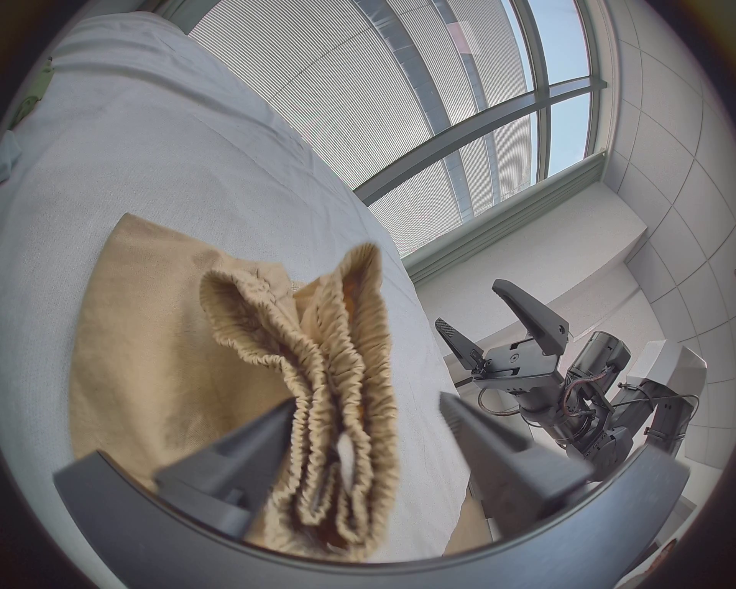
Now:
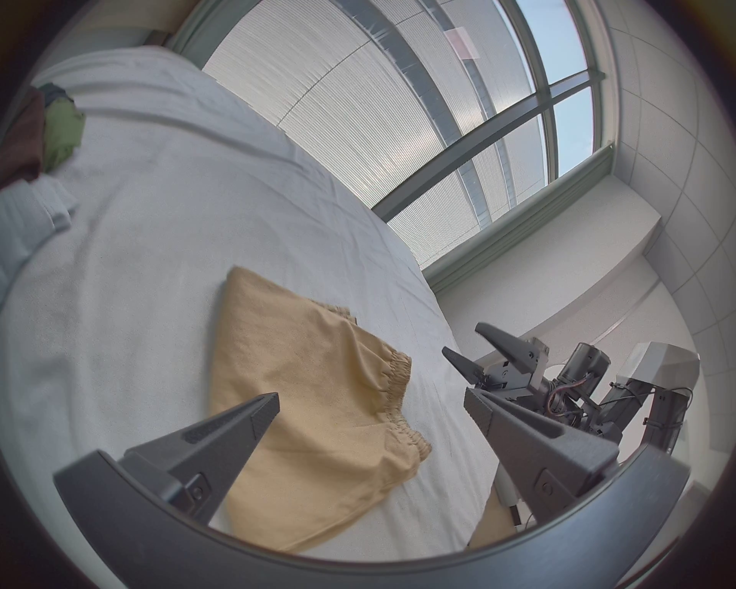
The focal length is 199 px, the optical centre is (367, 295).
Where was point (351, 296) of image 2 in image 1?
[313, 272]
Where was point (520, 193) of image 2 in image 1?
[505, 190]
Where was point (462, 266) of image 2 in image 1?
[441, 259]
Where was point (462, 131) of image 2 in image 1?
[452, 122]
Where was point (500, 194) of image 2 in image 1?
[485, 190]
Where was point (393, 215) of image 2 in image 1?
[373, 200]
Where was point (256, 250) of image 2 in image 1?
[193, 204]
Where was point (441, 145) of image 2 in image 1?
[429, 134]
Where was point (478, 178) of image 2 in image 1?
[464, 171]
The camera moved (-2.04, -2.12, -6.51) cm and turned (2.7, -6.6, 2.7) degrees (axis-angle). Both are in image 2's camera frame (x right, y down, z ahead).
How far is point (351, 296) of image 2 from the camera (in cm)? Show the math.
In image 1: (313, 272)
Lens distortion: small
Without the rotation = (313, 272) rotated by (-2.7, 6.6, -2.7) degrees = (336, 284)
Shift in x = 336 - 351 = -15 px
Pixels from centre = 336 - 367 = -31 px
Depth = (focal length · move right - pixels from centre · move ahead) / shift = (199 · (-2.04) - (-31) · (-6.51)) / (-15) = (-405.96 - 201.81) / (-15) = -607.77 / (-15) = 40.5 cm
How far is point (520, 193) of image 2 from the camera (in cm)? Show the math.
In image 1: (505, 190)
Lens distortion: too large to triangulate
Depth by eye ≈ 135.9 cm
